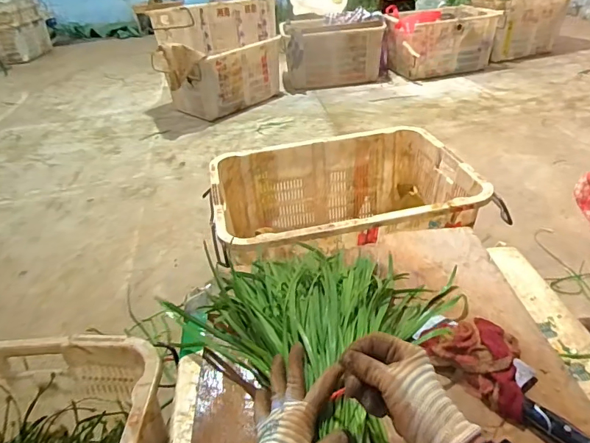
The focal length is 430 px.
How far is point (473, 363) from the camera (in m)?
0.59
